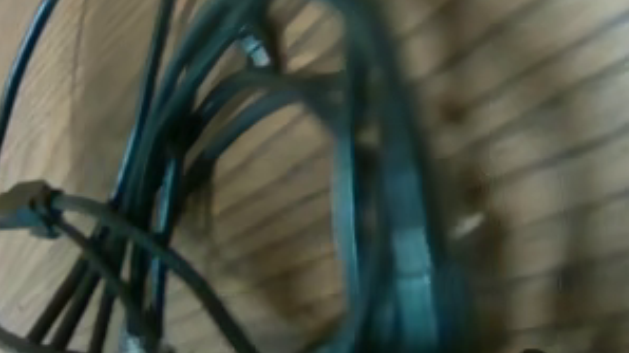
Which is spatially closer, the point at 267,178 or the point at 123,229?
the point at 267,178

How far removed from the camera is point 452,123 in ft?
0.418

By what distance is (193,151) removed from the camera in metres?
0.200

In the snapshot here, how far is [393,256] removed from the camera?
11.7cm

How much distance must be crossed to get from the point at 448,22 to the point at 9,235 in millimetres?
309

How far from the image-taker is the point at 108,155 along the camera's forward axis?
0.257 m

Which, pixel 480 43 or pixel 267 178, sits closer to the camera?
pixel 480 43

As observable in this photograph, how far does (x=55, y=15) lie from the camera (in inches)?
11.60

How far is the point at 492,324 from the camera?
124 millimetres

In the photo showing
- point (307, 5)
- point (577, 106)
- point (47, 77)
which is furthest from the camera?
point (47, 77)

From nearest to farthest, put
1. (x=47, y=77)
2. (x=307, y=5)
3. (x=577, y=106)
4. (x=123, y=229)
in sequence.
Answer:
(x=577, y=106) → (x=307, y=5) → (x=123, y=229) → (x=47, y=77)

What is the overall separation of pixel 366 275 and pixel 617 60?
0.182ft

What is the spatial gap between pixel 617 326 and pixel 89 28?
0.223m

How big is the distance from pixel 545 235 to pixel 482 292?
18mm

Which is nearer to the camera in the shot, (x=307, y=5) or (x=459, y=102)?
(x=459, y=102)

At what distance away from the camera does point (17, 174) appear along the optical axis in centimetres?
35.1

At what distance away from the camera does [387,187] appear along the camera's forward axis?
11.9 cm

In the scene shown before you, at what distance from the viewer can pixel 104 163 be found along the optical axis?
261mm

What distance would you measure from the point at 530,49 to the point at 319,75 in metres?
0.056

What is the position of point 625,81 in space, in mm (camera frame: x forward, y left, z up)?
(100, -47, 14)

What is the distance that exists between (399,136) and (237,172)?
0.260ft

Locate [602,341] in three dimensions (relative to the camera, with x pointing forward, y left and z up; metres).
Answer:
(0.107, -0.045, -0.026)

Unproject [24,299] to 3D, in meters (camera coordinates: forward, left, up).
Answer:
(0.352, 0.144, -0.060)
